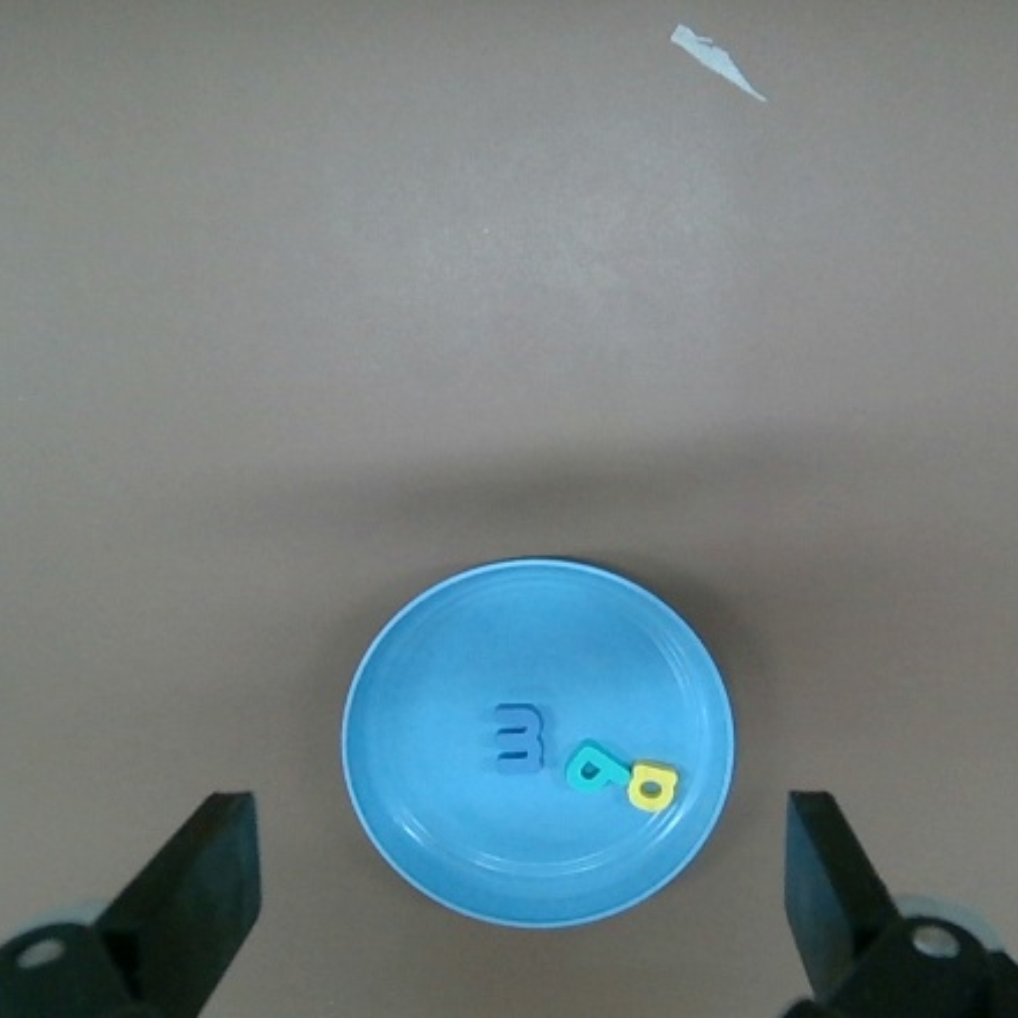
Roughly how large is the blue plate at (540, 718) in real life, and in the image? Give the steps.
True size ~ 19.6 cm
Edge pixels: (343, 743), (732, 743)
Size in the image = 732 - 343 = 389 px
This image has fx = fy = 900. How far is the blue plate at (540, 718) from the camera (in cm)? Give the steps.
Distance from the camera = focal length * true size / size in the image = 900 * 19.6 / 389 = 45.3 cm
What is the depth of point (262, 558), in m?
0.461
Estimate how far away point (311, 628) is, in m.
0.467
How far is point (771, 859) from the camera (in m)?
0.486
